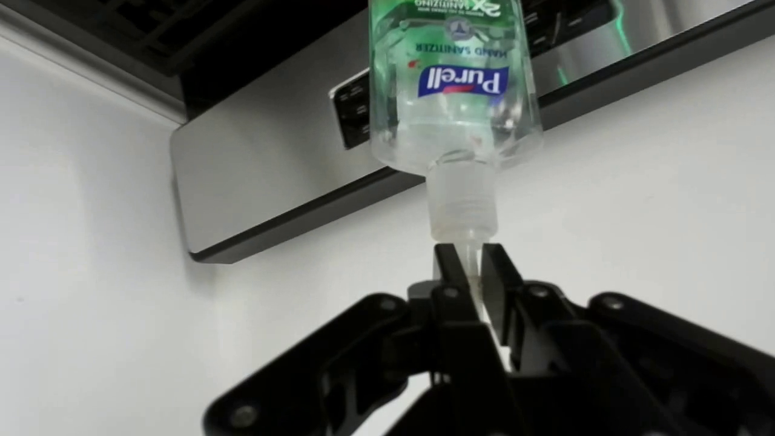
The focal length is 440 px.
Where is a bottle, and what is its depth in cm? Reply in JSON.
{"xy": [455, 115], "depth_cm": 17.7}
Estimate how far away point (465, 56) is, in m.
0.177
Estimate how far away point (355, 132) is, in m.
0.439
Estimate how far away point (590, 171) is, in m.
0.433
